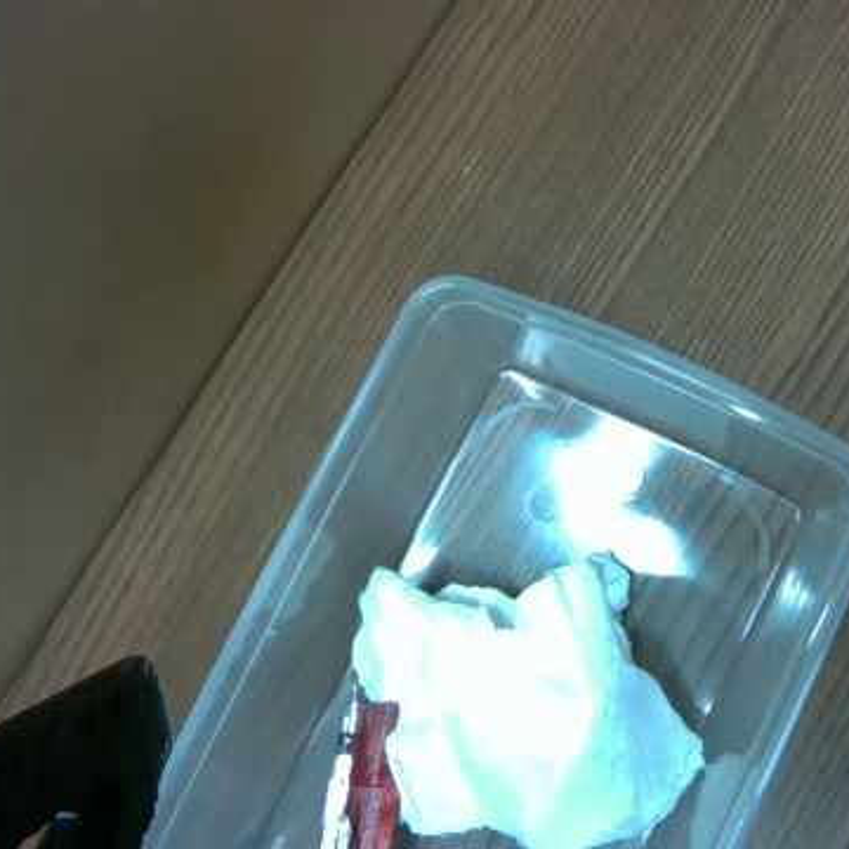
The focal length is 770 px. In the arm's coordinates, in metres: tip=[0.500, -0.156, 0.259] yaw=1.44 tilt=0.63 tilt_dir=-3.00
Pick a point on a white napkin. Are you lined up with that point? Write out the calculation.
White napkin: pixel (543, 744)
Spot straight below the gripper: (643, 598)
Gap right in the picture ≈ -0.040 m
Gap up in the picture ≈ -0.058 m
Picture right, in the arm's axes = (cos(yaw), sin(yaw)) = (cos(1.44), sin(1.44)) = (0.130, 0.991)
Picture up, in the arm's axes = (-sin(yaw), cos(yaw)) = (-0.991, 0.130)
Move = gap right × picture right + gap up × picture up = -0.040 × (0.130, 0.991) + (-0.058) × (-0.991, 0.130) = (0.052, -0.047) m
Goal = tip + move = (0.500, -0.156) + (0.052, -0.047) = (0.552, -0.203) m
Length of the move = √(0.052² + (-0.047)²) = 0.070 m
Lined up (within 0.02 m)? 0.070 ≥ 0.02, so no
